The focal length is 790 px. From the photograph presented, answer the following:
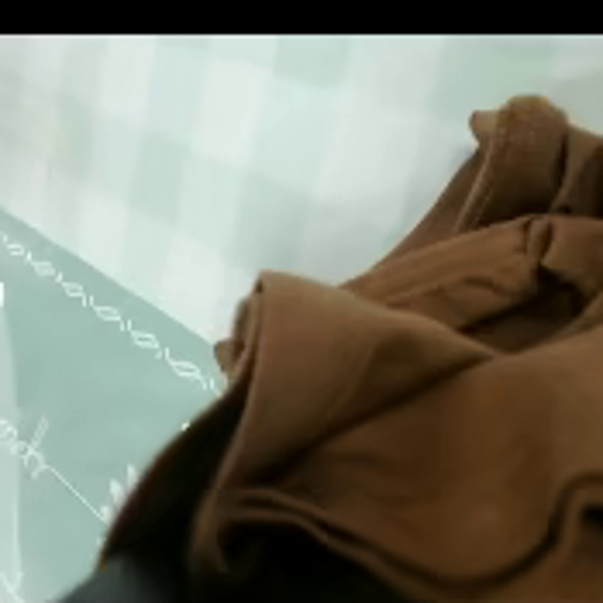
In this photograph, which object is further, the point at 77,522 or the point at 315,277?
the point at 77,522

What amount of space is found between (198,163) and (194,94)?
3.0 cm

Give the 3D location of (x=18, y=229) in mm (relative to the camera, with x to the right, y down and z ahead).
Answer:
(-174, -45, 477)

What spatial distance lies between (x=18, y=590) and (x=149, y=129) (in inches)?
13.21

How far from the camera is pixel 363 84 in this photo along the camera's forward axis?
0.290 meters

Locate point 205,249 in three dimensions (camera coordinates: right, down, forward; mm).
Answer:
(-43, -23, 356)

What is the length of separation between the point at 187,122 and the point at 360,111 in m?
0.099

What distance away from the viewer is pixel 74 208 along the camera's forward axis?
0.432m

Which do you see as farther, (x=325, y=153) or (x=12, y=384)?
(x=12, y=384)

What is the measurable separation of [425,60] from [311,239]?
0.250 feet

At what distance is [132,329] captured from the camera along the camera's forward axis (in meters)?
0.399

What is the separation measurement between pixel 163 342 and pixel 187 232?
0.186ft

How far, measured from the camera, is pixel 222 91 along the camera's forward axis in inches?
13.46

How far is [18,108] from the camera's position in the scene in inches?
18.41

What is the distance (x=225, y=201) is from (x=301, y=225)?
0.153 ft

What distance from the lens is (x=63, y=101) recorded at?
0.432m

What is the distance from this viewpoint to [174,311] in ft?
1.230

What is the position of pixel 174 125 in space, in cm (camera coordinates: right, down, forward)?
(-5.9, -8.1, 36.6)

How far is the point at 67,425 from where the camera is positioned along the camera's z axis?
17.80 inches

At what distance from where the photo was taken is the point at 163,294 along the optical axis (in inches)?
14.96

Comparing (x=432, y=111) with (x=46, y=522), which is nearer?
(x=432, y=111)
